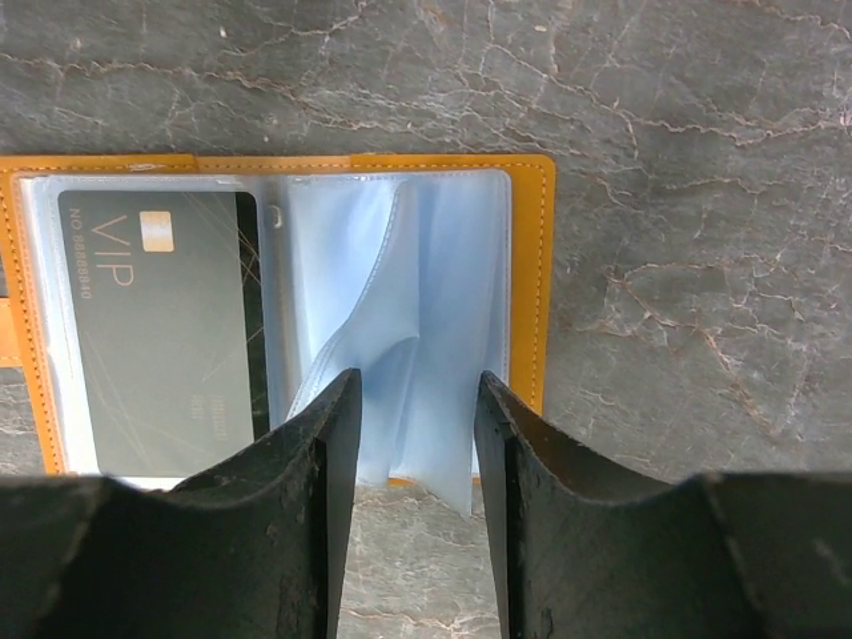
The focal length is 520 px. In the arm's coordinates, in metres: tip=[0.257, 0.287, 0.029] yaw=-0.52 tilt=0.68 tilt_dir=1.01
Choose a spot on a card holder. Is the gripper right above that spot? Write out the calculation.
Card holder: at (401, 265)
Where the gripper would land: (415, 373)
Error right in the picture ≈ -0.004 m
Error up in the picture ≈ 0.032 m
Picture right, in the arm's axes = (cos(yaw), sin(yaw)) = (cos(-0.52), sin(-0.52)) = (0.868, -0.497)
Picture up, in the arm's axes = (-sin(yaw), cos(yaw)) = (0.497, 0.868)
Move = error right * picture right + error up * picture up = -0.004 * (0.868, -0.497) + 0.032 * (0.497, 0.868) = (0.012, 0.030) m
Goal = tip + move = (0.257, 0.287) + (0.012, 0.030) = (0.269, 0.317) m
Length of the move = sqrt(0.012^2 + 0.030^2) = 0.032 m
Lined up (within 0.02 m)? 0.032 >= 0.02, so no
